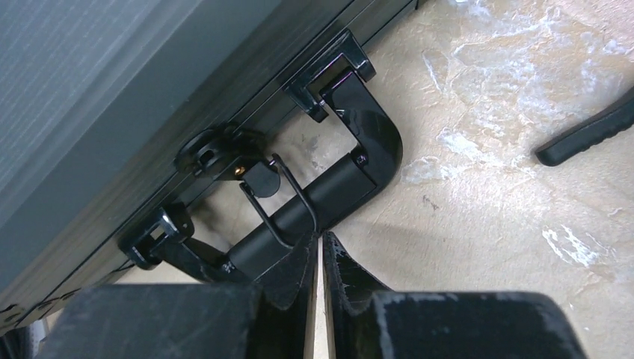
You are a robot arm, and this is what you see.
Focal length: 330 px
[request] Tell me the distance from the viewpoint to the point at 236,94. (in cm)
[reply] 12 centimeters.
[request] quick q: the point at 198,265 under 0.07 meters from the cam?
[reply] No.
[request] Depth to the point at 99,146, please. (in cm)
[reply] 10 centimeters.
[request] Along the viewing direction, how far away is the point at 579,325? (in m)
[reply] 0.15 meters.
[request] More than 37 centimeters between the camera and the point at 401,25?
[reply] No.
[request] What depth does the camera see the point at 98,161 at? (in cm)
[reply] 11 centimeters.
